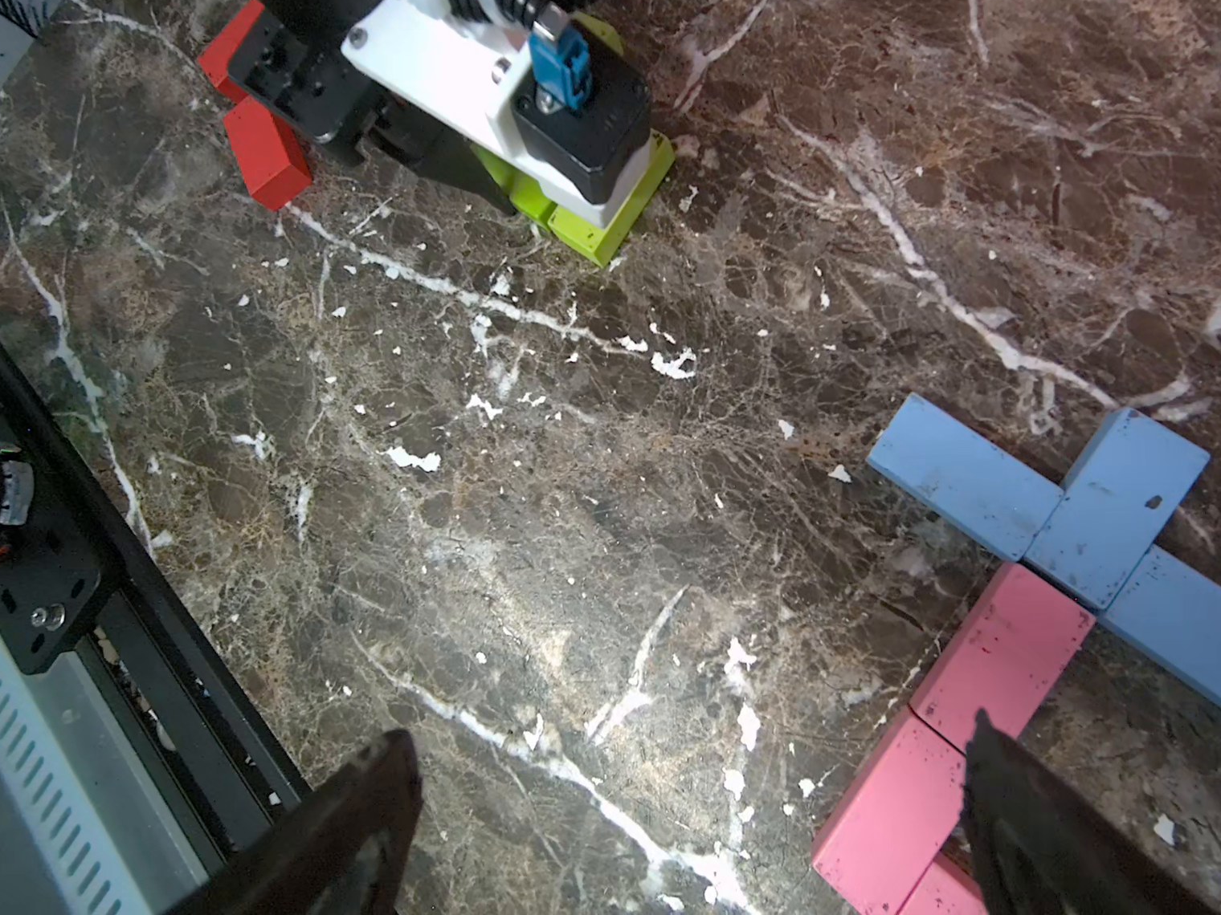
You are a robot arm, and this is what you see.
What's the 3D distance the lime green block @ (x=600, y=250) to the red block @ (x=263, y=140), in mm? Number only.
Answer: 223
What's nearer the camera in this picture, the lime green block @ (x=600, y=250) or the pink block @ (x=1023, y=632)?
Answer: pink block
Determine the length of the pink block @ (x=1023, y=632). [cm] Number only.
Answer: 6.0
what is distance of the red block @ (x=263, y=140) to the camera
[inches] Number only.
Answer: 12.1
